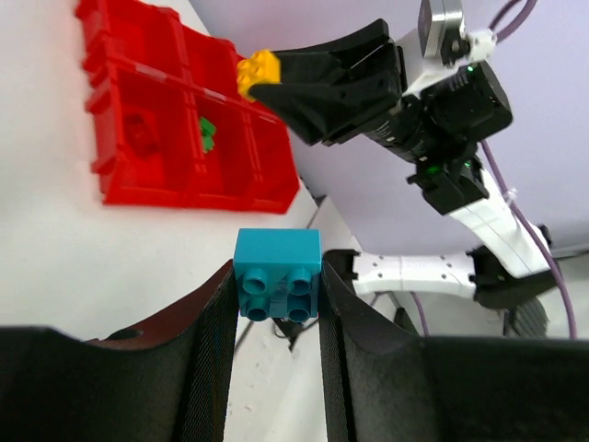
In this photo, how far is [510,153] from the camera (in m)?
0.719

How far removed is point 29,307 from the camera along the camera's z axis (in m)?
0.381

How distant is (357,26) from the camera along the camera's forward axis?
67.3cm

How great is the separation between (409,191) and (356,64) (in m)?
0.569

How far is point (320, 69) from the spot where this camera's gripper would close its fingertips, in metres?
0.234

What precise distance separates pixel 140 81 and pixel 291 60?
0.282 metres

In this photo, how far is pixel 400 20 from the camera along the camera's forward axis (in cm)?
64.3

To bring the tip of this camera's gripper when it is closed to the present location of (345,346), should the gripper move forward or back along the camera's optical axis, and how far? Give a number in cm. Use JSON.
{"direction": "back", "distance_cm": 7.4}

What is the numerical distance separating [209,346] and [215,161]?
599 mm

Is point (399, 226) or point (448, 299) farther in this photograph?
point (448, 299)

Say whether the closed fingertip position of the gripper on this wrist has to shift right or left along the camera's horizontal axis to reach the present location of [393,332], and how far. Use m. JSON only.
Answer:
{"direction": "right", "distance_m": 0.028}

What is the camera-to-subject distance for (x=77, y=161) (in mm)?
463

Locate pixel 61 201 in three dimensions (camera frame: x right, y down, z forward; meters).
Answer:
(-0.282, -0.027, 0.434)

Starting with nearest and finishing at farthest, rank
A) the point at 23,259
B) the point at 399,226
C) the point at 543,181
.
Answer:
the point at 23,259, the point at 543,181, the point at 399,226

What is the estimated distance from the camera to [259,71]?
0.303 metres

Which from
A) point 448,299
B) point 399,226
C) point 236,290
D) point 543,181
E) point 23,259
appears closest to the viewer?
point 236,290

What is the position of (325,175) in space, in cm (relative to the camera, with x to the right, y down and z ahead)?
(7.9, -11.9, 89.4)

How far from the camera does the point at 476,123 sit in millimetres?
354

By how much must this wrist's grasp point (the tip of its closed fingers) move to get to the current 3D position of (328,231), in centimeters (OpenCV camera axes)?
(9.2, 0.3, 74.1)

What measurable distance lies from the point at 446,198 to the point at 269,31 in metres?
0.534

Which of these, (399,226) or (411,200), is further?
(399,226)

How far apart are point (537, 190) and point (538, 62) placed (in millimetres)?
261

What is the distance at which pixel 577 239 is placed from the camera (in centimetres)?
77.4

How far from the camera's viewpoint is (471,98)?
0.332 meters

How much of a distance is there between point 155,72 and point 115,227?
0.222 meters

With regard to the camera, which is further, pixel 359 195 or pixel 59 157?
pixel 359 195

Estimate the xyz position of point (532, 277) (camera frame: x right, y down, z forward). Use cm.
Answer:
(34.6, 7.9, 51.6)
